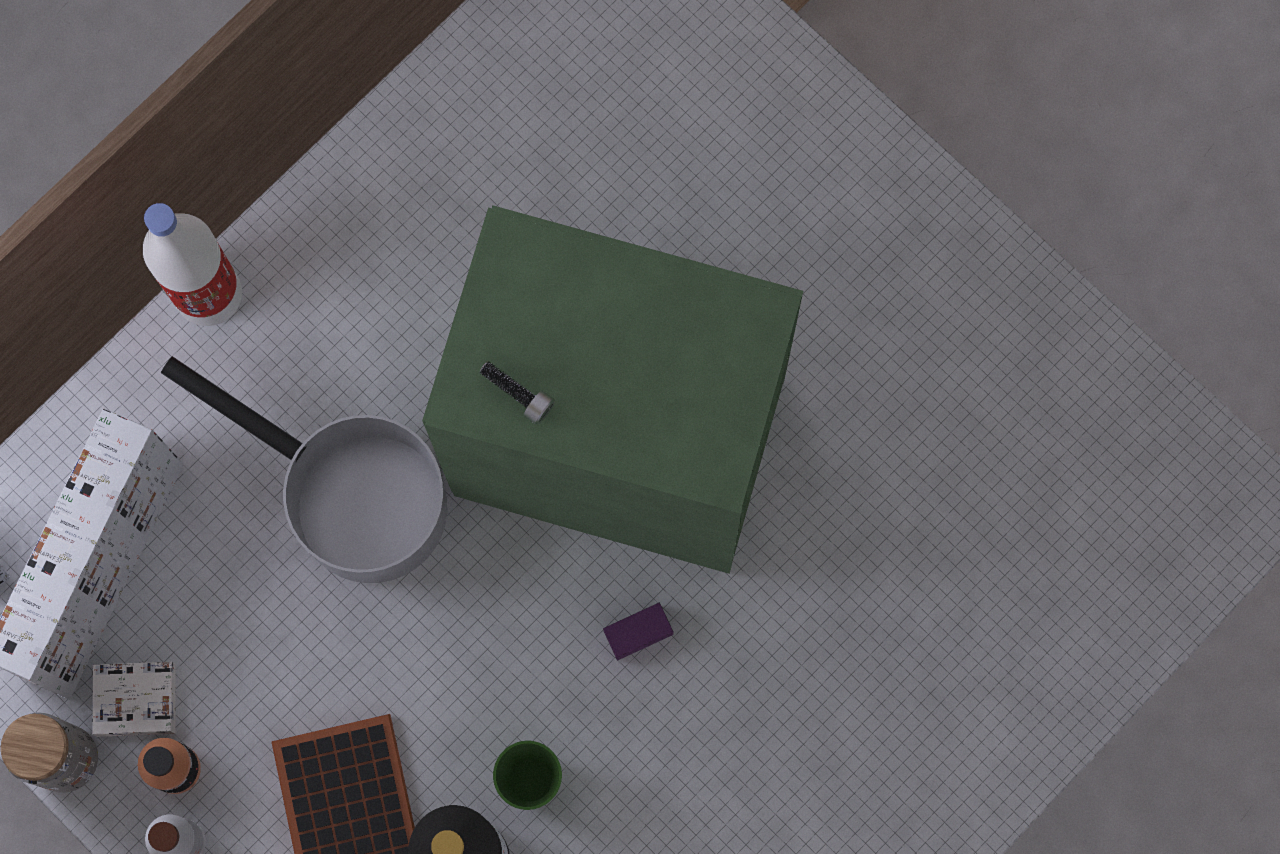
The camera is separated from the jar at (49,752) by 2.74 m.
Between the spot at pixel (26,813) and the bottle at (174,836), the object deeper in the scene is the spot at pixel (26,813).
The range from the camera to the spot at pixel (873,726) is 2.89 m.
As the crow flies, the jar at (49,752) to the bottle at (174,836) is 0.15 m.
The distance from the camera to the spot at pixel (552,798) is 2.80 m.
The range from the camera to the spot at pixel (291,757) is 2.87 m.
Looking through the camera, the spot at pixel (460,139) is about 3.03 m away.
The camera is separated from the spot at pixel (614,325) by 2.59 m.
